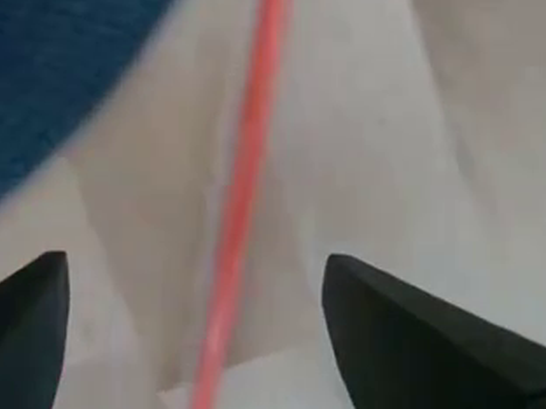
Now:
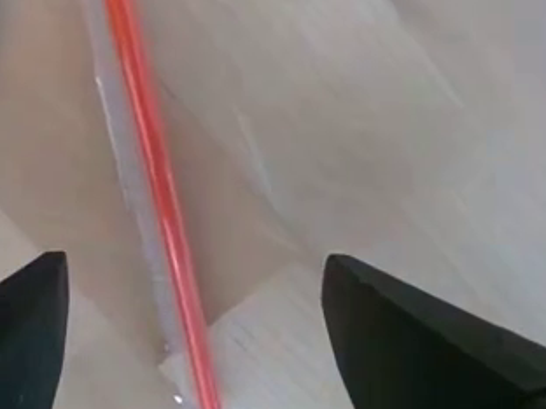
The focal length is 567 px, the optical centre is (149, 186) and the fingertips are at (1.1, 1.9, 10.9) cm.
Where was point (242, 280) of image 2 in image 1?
[269, 340]
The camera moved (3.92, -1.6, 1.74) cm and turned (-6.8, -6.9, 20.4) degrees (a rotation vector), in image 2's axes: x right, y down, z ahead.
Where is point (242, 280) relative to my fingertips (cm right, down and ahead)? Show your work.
In image 1: (269, 340)
Lens distortion: small
Corrected for the turn = (269, 340) rotated by (6.8, 6.9, -20.4) degrees = (374, 211)
Shift in x = 374 - 242 = 132 px
Pixels from centre = 374 - 149 = 225 px
Depth = (focal length × move right - pixels from centre × move ahead) / shift = (567 × 3.92 - 225 × 1.74) / 132 = (2222.64 - 391.5) / 132 = 1831.14 / 132 = 13.9 cm
Right of the camera = (x - centre x) × depth / focal length = (242 - 149) × 13.9 / 567 = 2.3 cm
Down from the camera = (y - centre y) × depth / focal length = (280 - 186) × 13.9 / 567 = 2.3 cm
Offset = (right, down, depth) - fingertips = (2.3, 2.3, 13.9) - (1.1, 1.9, 10.9) = (1.2, 0.4, 3.0) cm
Between the fingers? no
